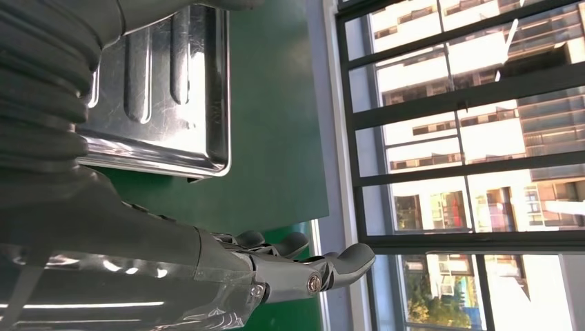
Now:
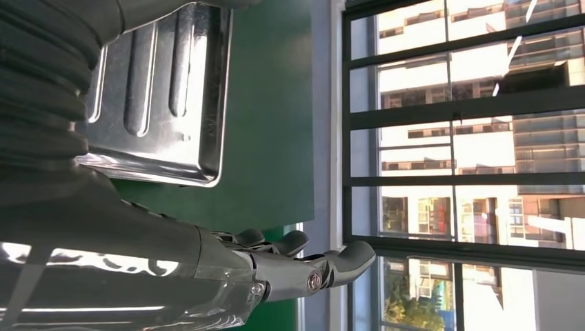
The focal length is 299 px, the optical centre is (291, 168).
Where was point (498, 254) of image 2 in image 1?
[519, 242]
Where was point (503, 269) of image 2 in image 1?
[525, 258]
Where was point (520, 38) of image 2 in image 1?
[516, 24]
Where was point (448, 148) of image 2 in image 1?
[455, 140]
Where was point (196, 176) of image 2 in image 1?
[205, 165]
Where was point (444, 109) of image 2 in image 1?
[447, 99]
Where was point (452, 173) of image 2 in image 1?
[462, 164]
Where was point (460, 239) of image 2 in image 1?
[477, 231]
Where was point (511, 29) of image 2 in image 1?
[505, 13]
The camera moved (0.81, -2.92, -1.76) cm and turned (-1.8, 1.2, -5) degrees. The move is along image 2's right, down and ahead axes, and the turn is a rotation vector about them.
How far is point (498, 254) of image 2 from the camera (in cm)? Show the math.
In image 1: (519, 242)
Lens distortion: small
With the camera's turn undone = (519, 242) rotated by (1.8, -1.2, 5) degrees = (501, 250)
Shift in y = 250 - 254 = -4 px, too small to triangulate
Estimated depth ≈ 257.0 cm
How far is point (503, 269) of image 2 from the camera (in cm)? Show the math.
In image 1: (525, 258)
Lens distortion: small
With the camera's turn undone = (525, 258) rotated by (1.8, -1.2, 5) degrees = (505, 266)
Shift in y = 266 - 269 = -3 px, too small to triangulate
Estimated depth ≈ 259.8 cm
